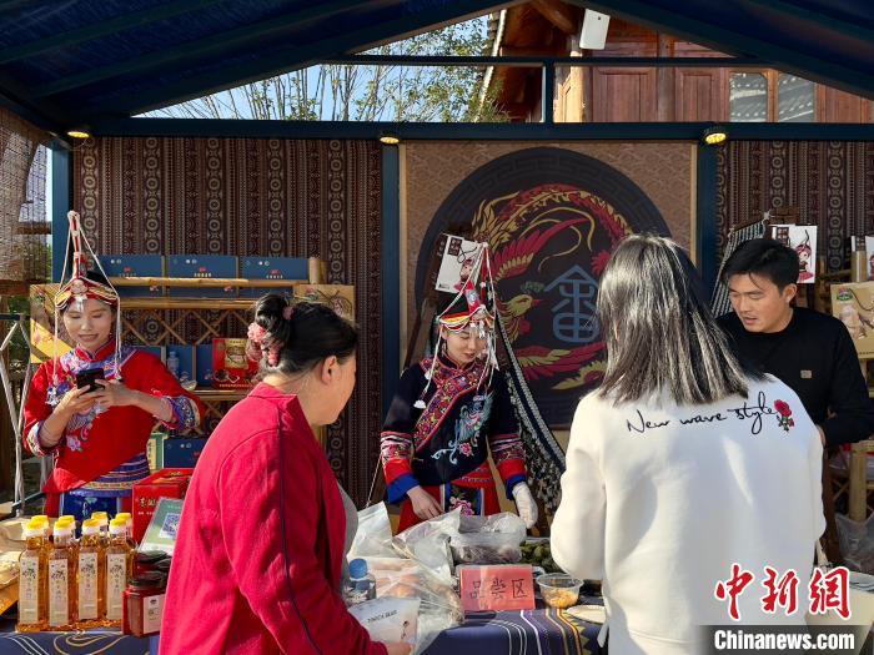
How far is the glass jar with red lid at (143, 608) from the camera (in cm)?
173.1
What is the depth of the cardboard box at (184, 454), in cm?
354.1
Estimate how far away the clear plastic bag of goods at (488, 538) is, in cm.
210.9
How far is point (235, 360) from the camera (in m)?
3.568
